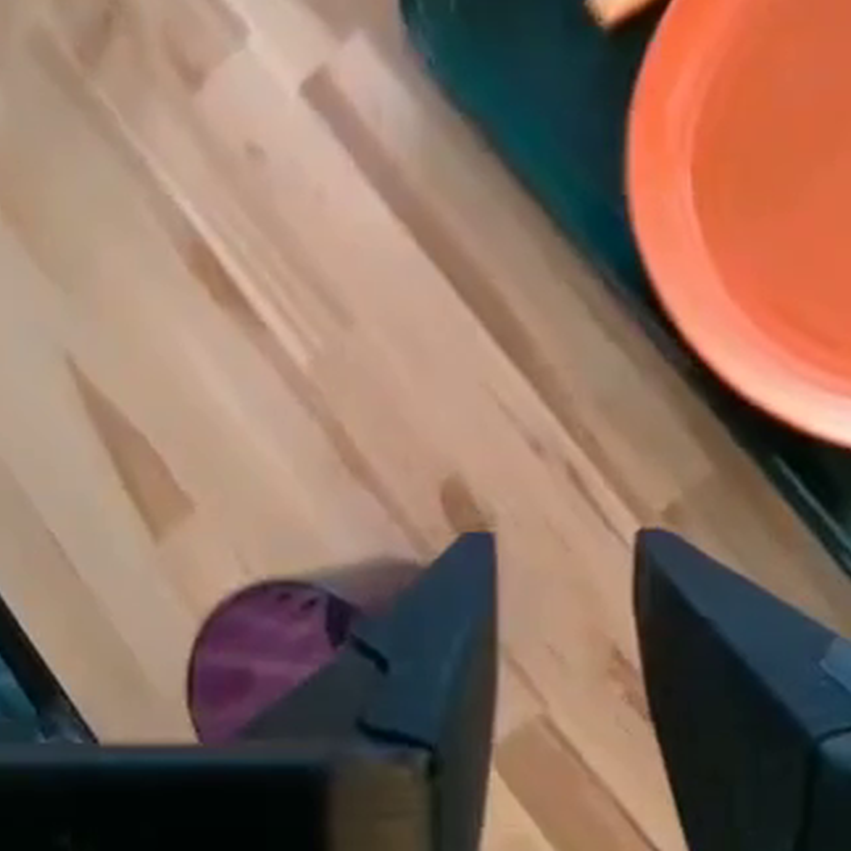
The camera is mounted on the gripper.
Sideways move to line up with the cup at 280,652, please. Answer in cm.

I'd say 9.0 cm to the left.

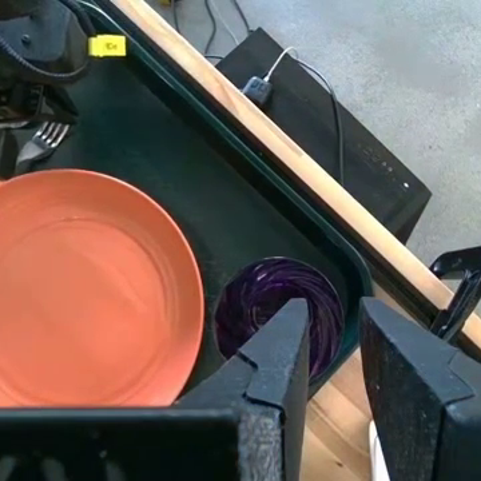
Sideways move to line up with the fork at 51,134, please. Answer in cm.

I'd say 25.0 cm to the left.

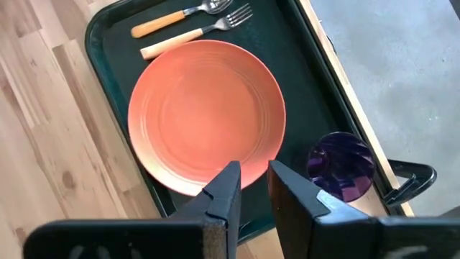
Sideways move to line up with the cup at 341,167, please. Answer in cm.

I'd say 16.5 cm to the right.

